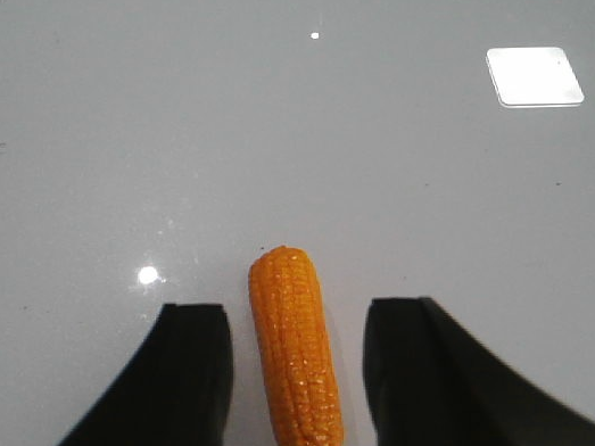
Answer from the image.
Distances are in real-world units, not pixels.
What's the as-the-crow-flies distance from pixel (9,382) to pixel (591,310)?
368 millimetres
What's the distance from my viewpoint to pixel (220,204)?
424 millimetres
Assess if pixel (292,371) is at a larger distance from the camera than pixel (279,121). Return a boolean.
false
If you measured straight from pixel (339,292) to pixel (220,204) with a ruler, what would you get?
115 millimetres
How far is pixel (279,121) located from pixel (240,184)?
75 millimetres
